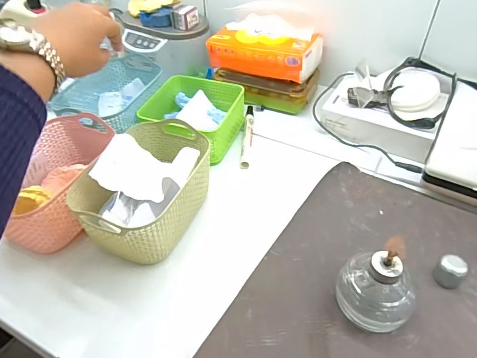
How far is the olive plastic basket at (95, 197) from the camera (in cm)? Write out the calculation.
Edge pixels: (187, 124), (100, 247)
Real size parallel to the image plane: about 18.4 cm
Apparent size = sqrt((187 - 100)^2 + (247 - 124)^2) = 151 px
Focal length: about 380 px
Distance from the camera = focal length * real size / apparent size = 380 * 18.4 / 151 = 46.3 cm
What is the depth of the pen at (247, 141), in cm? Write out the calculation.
Edge pixels: (251, 105), (243, 169)
Real size parallel to the image plane: about 10.2 cm
Apparent size = sqrt((251 - 243)^2 + (169 - 105)^2) = 64 px
Distance from the camera = focal length * real size / apparent size = 380 * 10.2 / 64 = 60.6 cm
